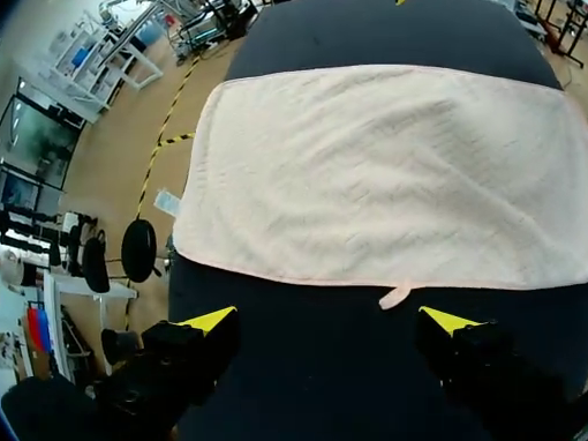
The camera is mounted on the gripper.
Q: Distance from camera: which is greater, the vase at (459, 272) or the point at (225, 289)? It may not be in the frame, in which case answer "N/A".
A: N/A
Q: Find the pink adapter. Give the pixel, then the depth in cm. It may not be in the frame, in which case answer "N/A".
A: N/A
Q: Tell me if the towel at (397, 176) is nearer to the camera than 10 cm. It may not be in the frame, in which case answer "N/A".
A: No.
